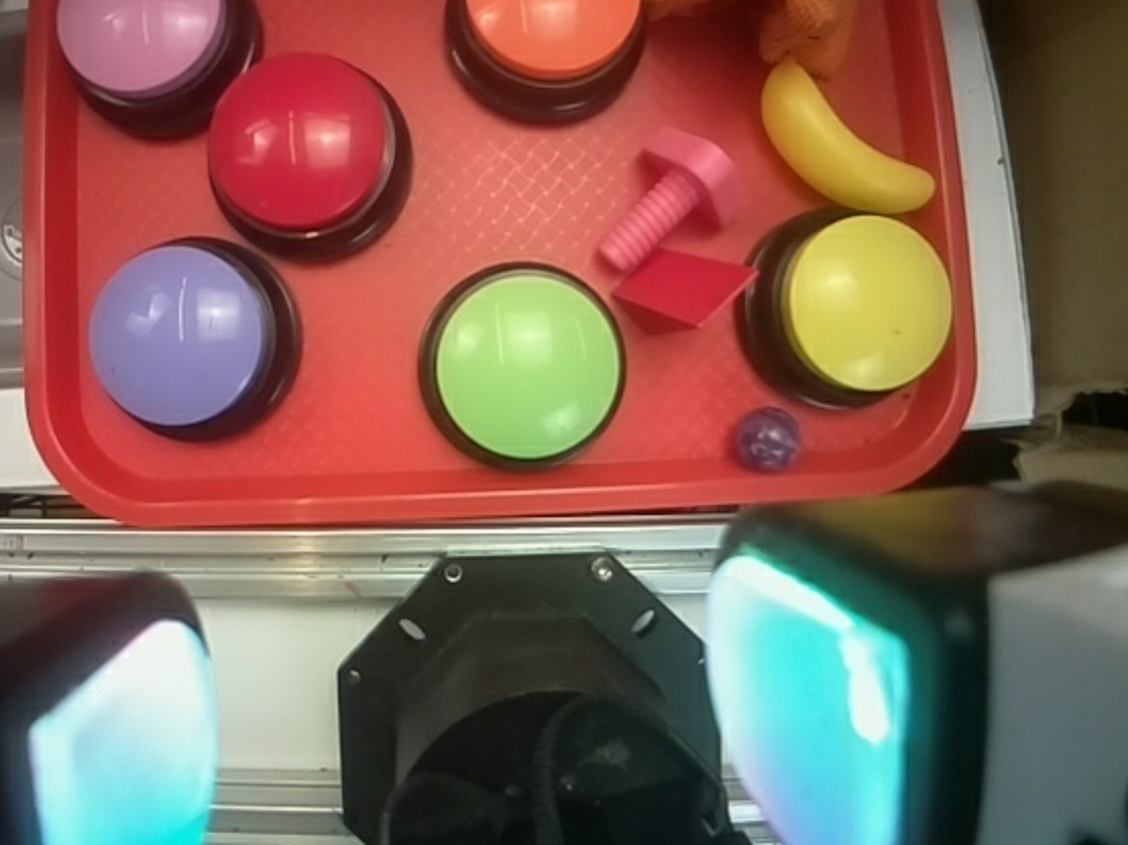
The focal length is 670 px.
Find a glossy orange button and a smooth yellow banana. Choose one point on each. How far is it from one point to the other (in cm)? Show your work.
Glossy orange button: pixel (550, 9), depth ≈ 26.2 cm
Smooth yellow banana: pixel (839, 141), depth ≈ 27.6 cm
Offset across the image ≈ 13.3 cm
Depth offset = 27.6 - 26.2 = 1.4 cm
Distance = sqrt(offset across the image^2 + depth offset^2) = sqrt(13.3^2 + 1.4^2) = 13.4 cm
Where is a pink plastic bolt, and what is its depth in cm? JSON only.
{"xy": [666, 198], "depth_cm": 27.2}
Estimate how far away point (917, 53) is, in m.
0.291
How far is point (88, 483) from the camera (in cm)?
27.2
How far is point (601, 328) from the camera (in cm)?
26.1
